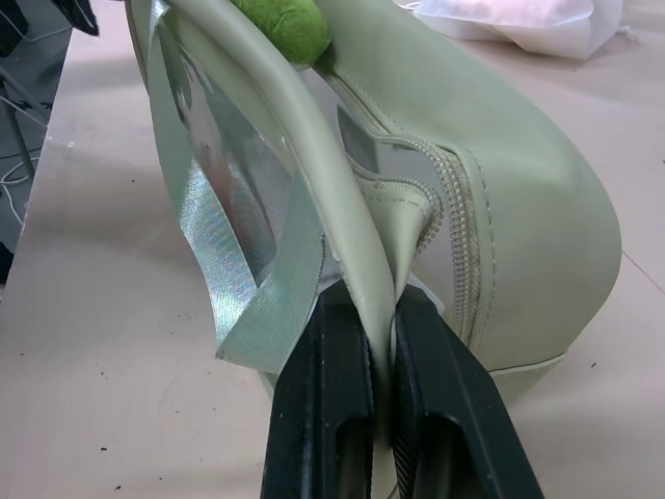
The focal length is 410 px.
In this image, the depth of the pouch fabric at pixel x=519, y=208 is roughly 9.2 centimeters.
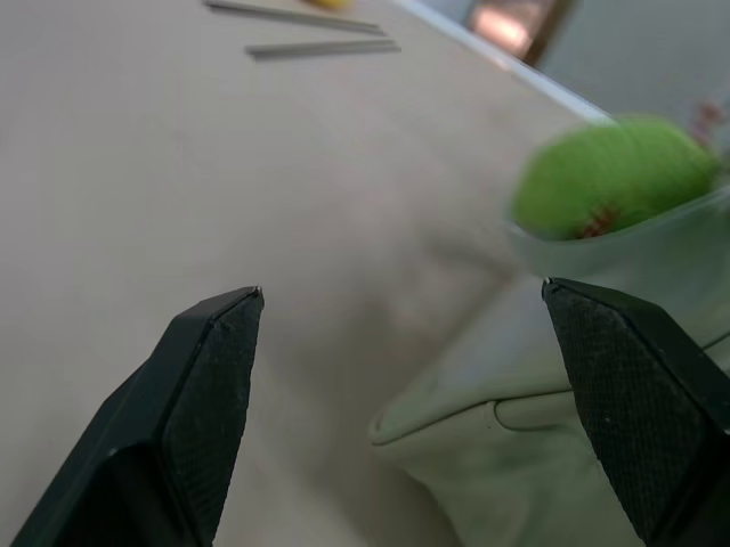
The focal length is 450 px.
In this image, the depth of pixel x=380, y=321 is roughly 22.9 centimeters.
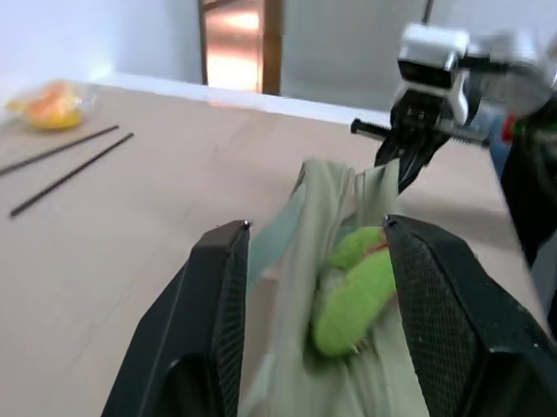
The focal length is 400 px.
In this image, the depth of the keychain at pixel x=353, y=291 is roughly 23.2 centimeters.
